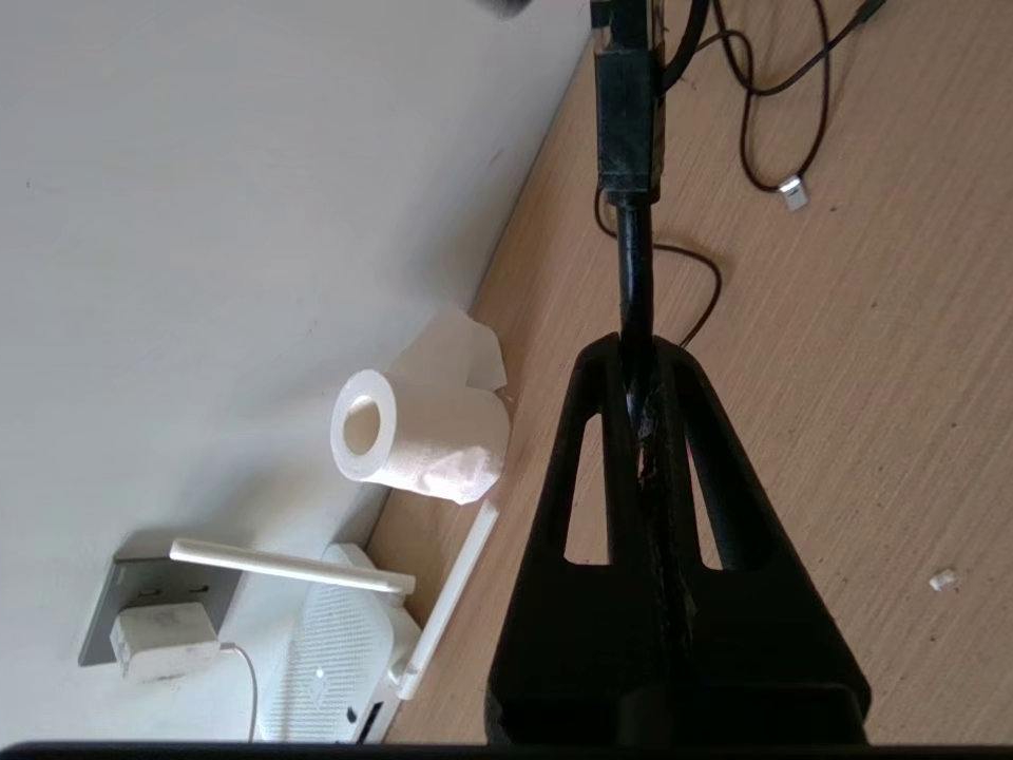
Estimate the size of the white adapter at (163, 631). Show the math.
Real span ≈ 5.1 cm
Opposite edges: (159, 605), (172, 677)
Apparent span = √((172 - 159)² + (677 - 605)²) = 73 px
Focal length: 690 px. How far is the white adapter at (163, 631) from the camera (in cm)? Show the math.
Depth = focal length × real span / apparent span = 690 × 5.1 / 73 = 48.2 cm
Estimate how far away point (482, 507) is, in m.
0.489
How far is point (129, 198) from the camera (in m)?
0.379
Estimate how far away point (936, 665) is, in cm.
29.8
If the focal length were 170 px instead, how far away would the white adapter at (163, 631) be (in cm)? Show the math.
Depth = focal length × real span / apparent span = 170 × 5.1 / 73 = 11.9 cm
